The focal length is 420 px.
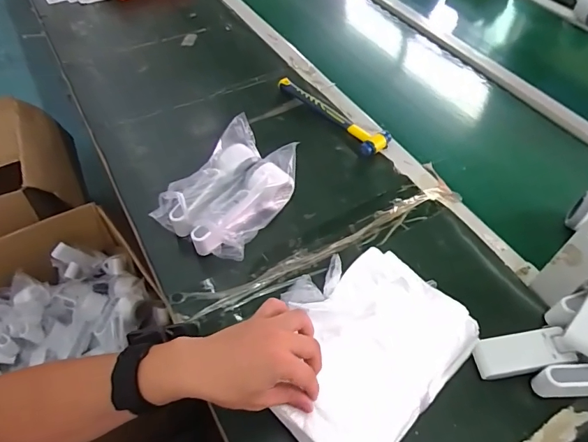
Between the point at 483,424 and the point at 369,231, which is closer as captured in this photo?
the point at 483,424

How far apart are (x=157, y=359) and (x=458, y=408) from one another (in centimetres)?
32.4

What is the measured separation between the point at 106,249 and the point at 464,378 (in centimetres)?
93.0

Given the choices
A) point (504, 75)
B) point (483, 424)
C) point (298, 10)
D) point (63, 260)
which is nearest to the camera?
point (483, 424)

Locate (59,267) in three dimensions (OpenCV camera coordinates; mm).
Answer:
(-574, 113, 1027)

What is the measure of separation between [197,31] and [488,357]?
85.2cm

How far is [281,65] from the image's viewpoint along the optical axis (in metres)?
0.86

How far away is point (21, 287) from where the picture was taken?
3.077 ft

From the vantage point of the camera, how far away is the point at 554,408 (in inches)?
17.79

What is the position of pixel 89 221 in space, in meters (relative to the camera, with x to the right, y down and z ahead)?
(-0.494, 0.001, 1.016)

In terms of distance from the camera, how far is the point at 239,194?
574 millimetres

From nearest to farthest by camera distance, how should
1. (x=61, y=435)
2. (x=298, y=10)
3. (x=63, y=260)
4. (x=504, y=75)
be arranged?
(x=61, y=435) < (x=504, y=75) < (x=63, y=260) < (x=298, y=10)

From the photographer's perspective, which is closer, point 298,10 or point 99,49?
point 99,49

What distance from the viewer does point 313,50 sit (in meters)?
1.72

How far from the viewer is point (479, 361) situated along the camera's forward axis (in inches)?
18.49

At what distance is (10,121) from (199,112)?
0.81 metres

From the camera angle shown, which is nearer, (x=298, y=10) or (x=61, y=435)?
(x=61, y=435)

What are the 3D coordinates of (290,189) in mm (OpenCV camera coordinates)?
(-6, -46, 610)

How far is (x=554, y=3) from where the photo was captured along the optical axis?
108.1 cm

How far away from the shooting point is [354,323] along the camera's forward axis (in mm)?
445

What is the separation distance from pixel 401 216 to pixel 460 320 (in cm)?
18.1

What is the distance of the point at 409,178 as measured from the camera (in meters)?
0.67

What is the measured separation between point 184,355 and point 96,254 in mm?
819
